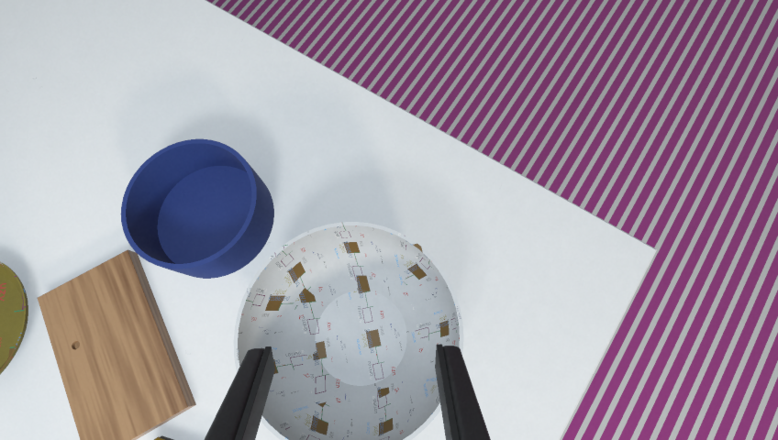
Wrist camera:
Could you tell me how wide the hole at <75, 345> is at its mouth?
8 millimeters

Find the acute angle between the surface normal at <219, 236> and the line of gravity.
0°

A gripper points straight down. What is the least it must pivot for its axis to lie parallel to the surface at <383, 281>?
43°

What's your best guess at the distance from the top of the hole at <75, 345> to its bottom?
4 millimeters

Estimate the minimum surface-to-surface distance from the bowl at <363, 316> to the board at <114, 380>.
92 millimeters

